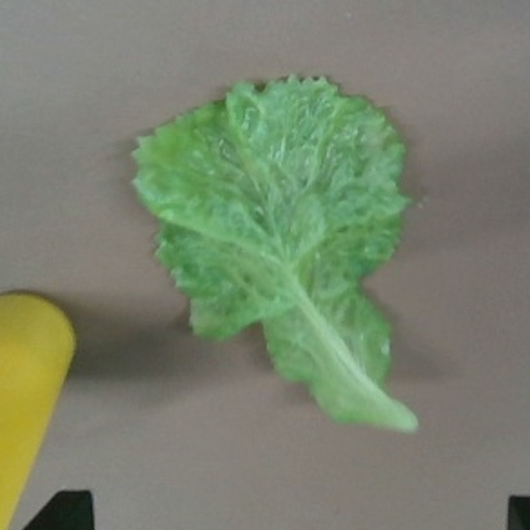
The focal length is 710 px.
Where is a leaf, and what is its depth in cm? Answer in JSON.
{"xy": [269, 184], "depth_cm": 29.3}
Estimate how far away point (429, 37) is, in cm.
29.1
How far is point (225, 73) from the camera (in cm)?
28.7
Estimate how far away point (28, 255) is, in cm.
30.9
